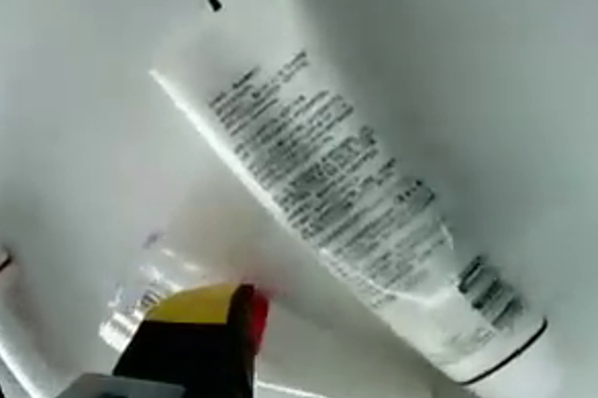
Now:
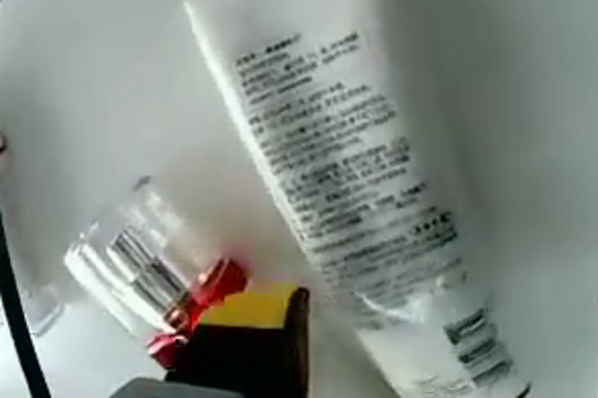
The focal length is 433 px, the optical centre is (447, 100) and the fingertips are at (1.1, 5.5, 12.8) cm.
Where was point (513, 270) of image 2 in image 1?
[496, 219]
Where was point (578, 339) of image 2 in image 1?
[586, 266]
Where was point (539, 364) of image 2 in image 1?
[550, 296]
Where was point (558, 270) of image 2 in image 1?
[537, 207]
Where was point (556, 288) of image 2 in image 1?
[541, 224]
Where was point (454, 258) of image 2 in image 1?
[439, 216]
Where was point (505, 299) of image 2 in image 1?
[498, 240]
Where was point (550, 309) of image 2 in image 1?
[542, 245]
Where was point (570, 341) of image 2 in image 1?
[578, 269]
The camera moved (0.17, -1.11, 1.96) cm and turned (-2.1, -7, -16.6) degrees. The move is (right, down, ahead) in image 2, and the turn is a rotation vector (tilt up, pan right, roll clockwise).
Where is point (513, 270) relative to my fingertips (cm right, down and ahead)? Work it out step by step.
Match in image 1: (496, 219)
Lens distortion: too large to triangulate
Estimated depth ≈ 13.3 cm
Right of the camera ≈ 2.2 cm
Down from the camera ≈ 5.6 cm
From the fingertips = (right, down, depth) - fingertips = (2.2, 5.6, 13.3) - (1.1, 5.5, 12.8) = (1.1, 0.1, 0.5) cm
Would the fingertips close on that exact spot? maybe
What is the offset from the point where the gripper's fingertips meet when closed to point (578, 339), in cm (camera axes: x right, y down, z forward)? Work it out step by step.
Match in image 1: (586, 266)
Lens distortion: too large to triangulate
Estimated depth ≈ 14.2 cm
Right of the camera ≈ 5.0 cm
Down from the camera ≈ 9.2 cm
From the fingertips = (right, down, depth) - fingertips = (5.0, 9.2, 14.2) - (1.1, 5.5, 12.8) = (3.9, 3.7, 1.4) cm
Would the fingertips close on that exact spot? no
